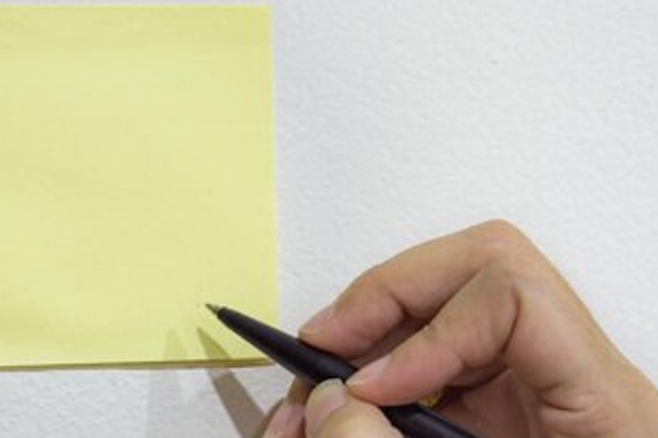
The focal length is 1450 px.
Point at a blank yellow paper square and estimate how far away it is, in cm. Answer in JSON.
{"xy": [101, 181], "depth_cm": 31.6}
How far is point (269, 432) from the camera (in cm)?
31.5
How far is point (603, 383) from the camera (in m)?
0.295
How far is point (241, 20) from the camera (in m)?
0.320
